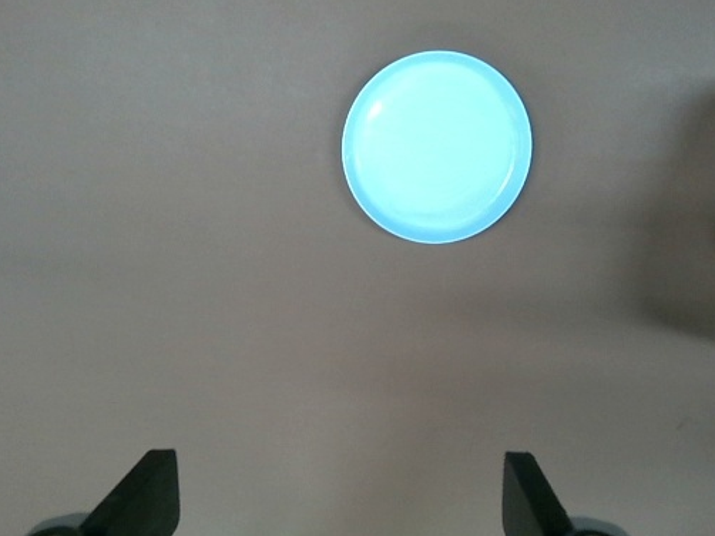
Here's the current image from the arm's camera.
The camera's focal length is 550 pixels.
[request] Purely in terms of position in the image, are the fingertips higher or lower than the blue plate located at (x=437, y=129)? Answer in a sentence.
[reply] In the image, the fingertips appear lower than the blue plate located at (x=437, y=129).
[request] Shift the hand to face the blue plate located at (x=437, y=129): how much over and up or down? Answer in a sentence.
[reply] For a straight-on approach to the blue plate located at (x=437, y=129), shift the end effector 72 mm to the right and 172 mm up.
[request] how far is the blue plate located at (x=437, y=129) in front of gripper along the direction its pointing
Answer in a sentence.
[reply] In the pointing direction, the distance still to close between the jaws and the blue plate located at (x=437, y=129) is 402 mm.
